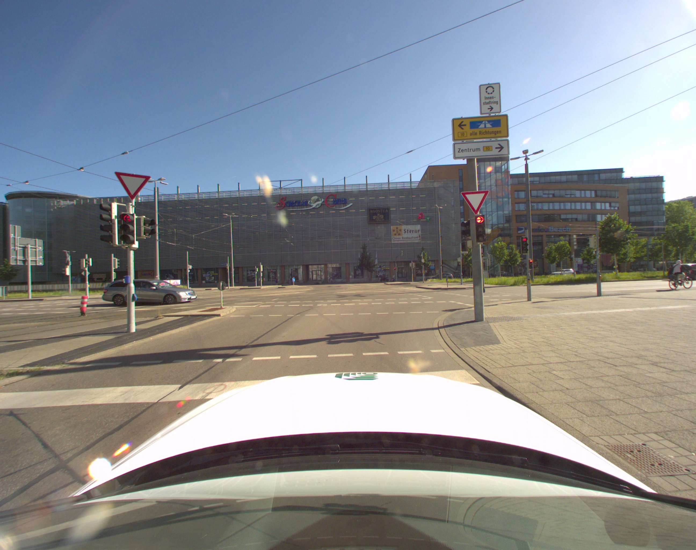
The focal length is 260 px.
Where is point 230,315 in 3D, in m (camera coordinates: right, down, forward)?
(-4.65, 1.59, 9.92)

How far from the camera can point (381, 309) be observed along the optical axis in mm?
11081

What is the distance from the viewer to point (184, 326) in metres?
7.92

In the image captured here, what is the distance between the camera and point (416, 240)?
61.9 m

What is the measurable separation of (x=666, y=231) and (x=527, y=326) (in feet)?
132

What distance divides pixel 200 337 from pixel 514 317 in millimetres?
8983

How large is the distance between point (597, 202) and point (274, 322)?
92.0m

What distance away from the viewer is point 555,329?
20.4 feet

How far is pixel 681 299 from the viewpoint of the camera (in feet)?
32.7

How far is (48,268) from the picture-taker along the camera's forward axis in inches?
2644

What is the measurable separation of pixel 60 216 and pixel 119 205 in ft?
309

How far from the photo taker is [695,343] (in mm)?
4535

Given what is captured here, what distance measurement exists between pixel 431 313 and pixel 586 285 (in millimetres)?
19267

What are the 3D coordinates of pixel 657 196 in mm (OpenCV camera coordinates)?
(85216, -21340, 72792)

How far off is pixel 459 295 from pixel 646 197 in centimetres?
9664

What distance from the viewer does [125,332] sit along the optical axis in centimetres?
704

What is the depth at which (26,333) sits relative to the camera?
729 centimetres

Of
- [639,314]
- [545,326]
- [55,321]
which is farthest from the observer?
[55,321]

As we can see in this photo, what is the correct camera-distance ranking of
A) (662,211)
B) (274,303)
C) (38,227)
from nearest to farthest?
(274,303) < (38,227) < (662,211)

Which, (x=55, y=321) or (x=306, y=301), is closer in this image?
(x=55, y=321)

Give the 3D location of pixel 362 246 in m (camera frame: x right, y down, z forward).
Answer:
(1.94, -5.50, 54.60)

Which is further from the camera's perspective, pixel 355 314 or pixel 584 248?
pixel 584 248

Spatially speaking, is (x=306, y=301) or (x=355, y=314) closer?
(x=355, y=314)
